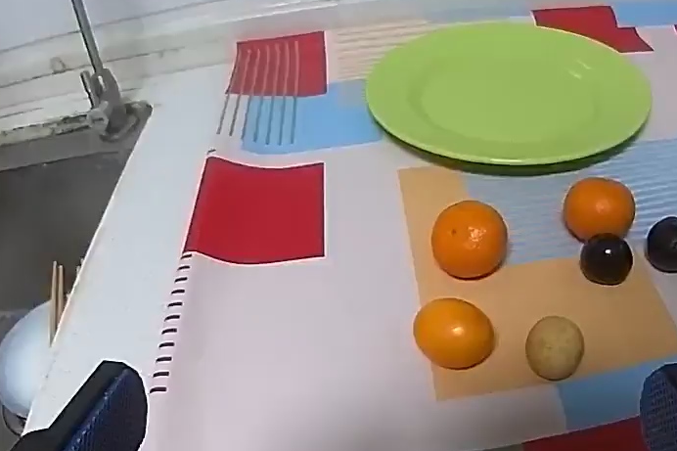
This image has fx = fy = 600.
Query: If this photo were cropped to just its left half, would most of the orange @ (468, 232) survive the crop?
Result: no
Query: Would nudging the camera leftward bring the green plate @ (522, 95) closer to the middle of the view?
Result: no
